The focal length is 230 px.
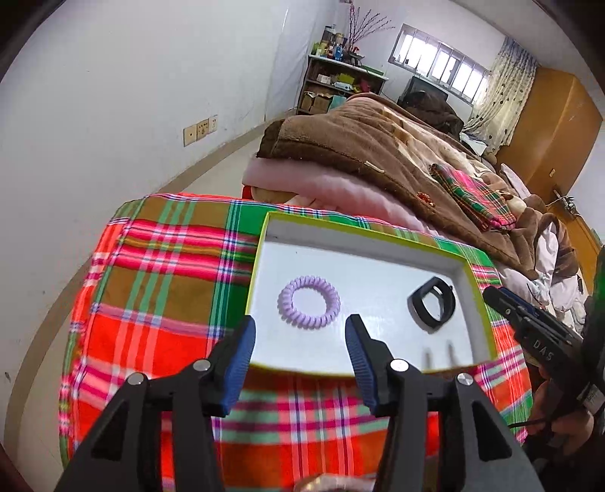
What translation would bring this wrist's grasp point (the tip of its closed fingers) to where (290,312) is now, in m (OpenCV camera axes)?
(-0.007, 0.010, 0.068)

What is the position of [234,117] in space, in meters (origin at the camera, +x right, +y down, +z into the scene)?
(-0.375, -0.831, 1.135)

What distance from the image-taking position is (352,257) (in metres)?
0.262

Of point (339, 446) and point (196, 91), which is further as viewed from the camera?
point (196, 91)

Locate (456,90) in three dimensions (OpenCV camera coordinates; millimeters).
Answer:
(1665, -1796, 1516)

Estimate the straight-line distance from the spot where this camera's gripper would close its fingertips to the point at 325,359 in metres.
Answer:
0.075

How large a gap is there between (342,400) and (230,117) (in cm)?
138.0

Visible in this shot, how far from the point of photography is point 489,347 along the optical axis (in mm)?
195

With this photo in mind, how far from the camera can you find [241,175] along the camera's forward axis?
3.893 ft

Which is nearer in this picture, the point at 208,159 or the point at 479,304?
the point at 479,304

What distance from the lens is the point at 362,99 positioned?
1.099 metres

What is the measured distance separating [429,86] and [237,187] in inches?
86.23

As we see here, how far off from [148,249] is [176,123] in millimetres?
867

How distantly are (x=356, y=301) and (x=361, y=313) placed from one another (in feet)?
0.044

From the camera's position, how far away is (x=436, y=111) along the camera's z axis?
155.7 centimetres

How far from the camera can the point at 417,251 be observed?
26.6 centimetres

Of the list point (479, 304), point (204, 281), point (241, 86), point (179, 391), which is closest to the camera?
point (179, 391)

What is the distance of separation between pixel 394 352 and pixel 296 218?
0.168 m

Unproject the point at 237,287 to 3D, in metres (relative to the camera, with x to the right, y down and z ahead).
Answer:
(-0.057, 0.025, 0.210)

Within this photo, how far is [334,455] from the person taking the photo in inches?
5.25

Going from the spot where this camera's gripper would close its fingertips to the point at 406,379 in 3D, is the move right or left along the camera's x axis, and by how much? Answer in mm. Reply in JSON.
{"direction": "right", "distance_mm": 37}

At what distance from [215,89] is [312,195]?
924 millimetres

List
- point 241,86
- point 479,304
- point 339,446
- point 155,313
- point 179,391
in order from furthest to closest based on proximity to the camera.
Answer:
1. point 241,86
2. point 479,304
3. point 155,313
4. point 339,446
5. point 179,391

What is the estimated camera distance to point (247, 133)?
1349 mm

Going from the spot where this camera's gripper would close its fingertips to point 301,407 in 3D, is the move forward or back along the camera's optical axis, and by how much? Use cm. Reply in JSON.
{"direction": "forward", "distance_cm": 2.5}

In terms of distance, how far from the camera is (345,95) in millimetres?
1744

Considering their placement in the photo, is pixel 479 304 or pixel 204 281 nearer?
pixel 204 281
